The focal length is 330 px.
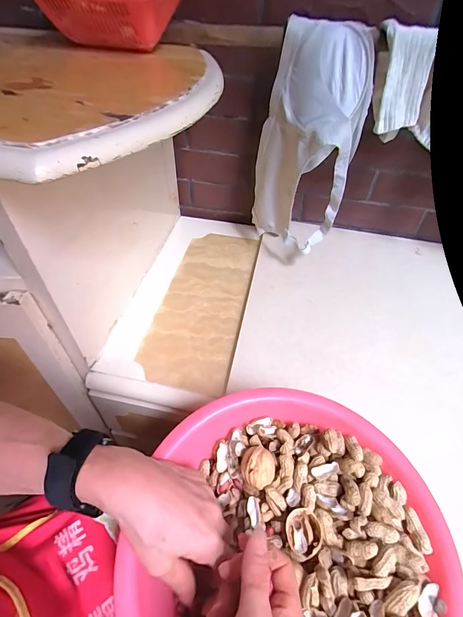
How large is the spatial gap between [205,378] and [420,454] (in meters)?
0.291

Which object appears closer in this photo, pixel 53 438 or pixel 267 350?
pixel 53 438

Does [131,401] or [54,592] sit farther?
[131,401]

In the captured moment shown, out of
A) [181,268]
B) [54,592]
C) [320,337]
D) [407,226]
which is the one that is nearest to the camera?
[54,592]

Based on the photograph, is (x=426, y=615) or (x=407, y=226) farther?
(x=407, y=226)

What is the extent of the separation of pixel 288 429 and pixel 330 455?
0.047 meters

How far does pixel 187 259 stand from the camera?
0.658 metres

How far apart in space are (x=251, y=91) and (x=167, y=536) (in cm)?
67.8

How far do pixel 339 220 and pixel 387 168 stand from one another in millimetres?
129

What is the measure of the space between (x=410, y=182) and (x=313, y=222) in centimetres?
19.8

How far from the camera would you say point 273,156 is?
0.582m

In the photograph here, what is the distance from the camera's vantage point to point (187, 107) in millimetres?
335

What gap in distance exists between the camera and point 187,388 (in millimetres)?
466

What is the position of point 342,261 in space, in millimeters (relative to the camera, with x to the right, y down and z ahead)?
(218, -92, 651)

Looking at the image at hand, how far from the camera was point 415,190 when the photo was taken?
2.147ft

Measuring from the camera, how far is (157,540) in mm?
245

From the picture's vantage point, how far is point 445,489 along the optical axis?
38.5 centimetres

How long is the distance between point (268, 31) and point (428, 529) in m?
0.636

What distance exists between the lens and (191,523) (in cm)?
25.5

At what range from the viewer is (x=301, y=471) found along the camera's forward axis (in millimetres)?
320

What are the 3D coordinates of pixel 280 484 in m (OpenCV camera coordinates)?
(0.048, 0.171, 0.322)

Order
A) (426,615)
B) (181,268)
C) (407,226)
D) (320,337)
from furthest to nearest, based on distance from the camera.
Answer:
1. (407,226)
2. (181,268)
3. (320,337)
4. (426,615)

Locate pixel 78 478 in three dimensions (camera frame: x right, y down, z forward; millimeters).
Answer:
(-113, 126, 245)
